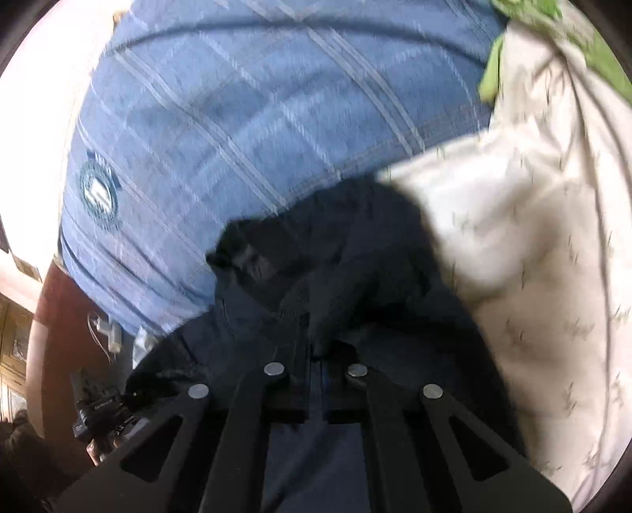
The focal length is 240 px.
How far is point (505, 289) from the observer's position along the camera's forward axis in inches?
5.29

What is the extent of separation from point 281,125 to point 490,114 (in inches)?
8.72

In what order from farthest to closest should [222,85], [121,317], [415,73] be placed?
[121,317]
[222,85]
[415,73]

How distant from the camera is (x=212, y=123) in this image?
220mm

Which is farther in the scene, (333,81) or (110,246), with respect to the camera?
(110,246)

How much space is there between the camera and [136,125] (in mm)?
218

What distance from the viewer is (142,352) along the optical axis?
0.523m

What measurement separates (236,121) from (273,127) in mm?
42

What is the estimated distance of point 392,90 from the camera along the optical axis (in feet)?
0.573

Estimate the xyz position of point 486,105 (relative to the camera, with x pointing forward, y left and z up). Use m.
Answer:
(0.161, -0.176, 0.158)

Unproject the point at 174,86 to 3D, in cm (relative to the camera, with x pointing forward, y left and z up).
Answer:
(18.8, 15.7, 19.6)

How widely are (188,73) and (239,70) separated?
2.54 inches

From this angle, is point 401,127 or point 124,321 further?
point 124,321

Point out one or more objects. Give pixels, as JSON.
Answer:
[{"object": "green cloth", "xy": [553, 28]}]

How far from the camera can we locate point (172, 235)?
33.0 cm

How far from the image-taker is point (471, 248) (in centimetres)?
16.1

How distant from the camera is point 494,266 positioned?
146mm

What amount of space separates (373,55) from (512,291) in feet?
0.740
